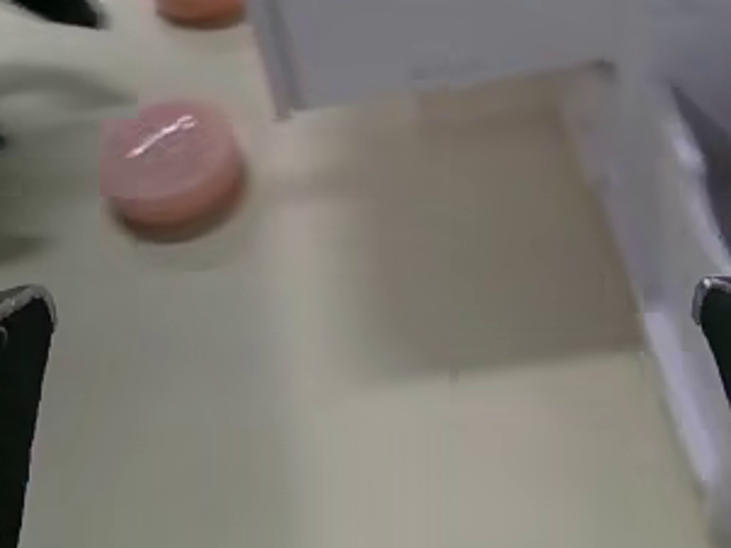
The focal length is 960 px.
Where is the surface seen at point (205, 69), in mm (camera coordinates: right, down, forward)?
(-68, -87, 396)

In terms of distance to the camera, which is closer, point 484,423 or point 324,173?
point 484,423

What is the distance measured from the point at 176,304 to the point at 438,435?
0.335 ft

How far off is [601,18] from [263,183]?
142 mm

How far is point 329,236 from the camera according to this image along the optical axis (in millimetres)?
336

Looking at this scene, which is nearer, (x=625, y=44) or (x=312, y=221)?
(x=625, y=44)

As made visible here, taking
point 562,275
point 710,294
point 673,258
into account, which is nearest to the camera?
point 710,294

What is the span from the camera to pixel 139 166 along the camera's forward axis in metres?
0.351

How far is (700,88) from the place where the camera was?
281mm

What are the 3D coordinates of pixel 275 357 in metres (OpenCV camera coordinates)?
(-0.029, 0.027, 0.308)

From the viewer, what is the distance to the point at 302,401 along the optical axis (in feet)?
0.973

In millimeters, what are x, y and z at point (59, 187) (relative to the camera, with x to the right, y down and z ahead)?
(-120, -34, 364)

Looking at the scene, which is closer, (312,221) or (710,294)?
(710,294)

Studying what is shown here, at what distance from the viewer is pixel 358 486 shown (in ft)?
0.913

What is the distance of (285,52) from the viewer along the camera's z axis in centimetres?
26.2

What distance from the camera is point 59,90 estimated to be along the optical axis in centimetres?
39.8

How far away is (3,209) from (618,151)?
0.228 metres

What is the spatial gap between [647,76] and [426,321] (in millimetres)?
100

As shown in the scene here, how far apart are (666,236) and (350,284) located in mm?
103

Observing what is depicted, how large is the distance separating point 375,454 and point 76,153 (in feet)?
0.593

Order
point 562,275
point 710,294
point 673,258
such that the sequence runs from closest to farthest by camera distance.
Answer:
point 710,294 → point 673,258 → point 562,275

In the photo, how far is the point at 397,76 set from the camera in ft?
0.895

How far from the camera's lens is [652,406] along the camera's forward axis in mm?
285
